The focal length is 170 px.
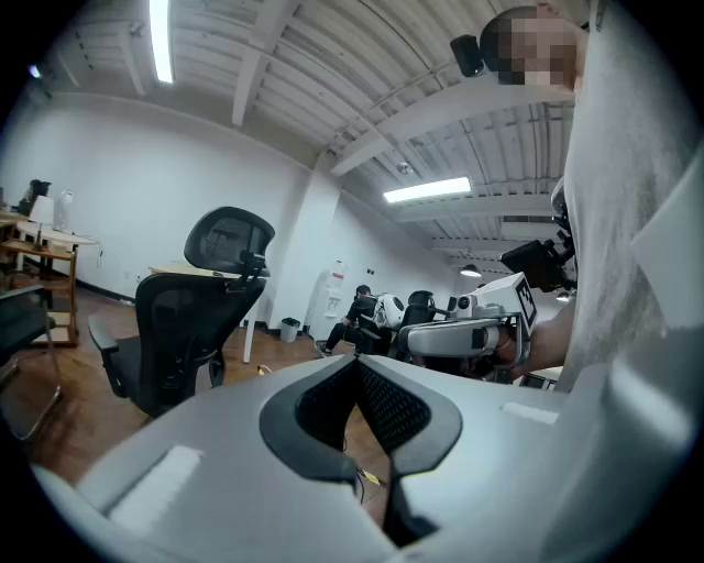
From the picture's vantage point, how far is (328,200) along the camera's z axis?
2.37 metres

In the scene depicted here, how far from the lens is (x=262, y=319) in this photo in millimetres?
2247

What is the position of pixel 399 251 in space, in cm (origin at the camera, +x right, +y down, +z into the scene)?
(110.3, -62.0, 387.2)

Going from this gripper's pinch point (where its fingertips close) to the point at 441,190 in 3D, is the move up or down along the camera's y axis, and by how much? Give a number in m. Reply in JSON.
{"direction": "up", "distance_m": 1.046}

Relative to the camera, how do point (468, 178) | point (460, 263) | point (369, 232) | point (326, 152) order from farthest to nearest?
point (460, 263), point (369, 232), point (326, 152), point (468, 178)

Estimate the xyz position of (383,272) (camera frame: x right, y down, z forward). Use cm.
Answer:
(65.5, -10.8, 364.3)

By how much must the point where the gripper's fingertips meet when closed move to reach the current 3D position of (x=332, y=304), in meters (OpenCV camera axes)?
(-0.329, 0.358, 2.368)

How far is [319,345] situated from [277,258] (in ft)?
4.56

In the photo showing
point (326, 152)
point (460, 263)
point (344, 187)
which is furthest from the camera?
point (460, 263)

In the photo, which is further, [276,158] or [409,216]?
[409,216]

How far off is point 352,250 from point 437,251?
3257 mm

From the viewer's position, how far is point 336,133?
1833 millimetres

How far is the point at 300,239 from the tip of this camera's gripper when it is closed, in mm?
2312

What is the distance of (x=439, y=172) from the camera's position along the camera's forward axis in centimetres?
203.0

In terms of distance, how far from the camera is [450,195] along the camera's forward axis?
8.102 feet

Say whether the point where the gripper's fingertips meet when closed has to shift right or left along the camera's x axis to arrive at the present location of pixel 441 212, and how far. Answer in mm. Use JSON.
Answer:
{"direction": "right", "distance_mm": 1597}

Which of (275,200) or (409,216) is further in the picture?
(409,216)

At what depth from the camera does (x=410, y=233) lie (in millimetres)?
4046

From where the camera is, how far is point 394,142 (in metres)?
1.42

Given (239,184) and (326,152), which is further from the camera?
(326,152)

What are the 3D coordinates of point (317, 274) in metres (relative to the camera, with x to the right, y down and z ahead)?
(-0.549, -0.040, 2.449)

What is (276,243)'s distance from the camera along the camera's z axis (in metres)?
2.24

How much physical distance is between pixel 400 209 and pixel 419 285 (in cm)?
224.4

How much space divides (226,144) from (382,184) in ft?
8.43

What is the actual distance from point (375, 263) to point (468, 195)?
2157 millimetres

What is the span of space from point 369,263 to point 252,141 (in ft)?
9.38

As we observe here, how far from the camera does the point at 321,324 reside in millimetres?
2420
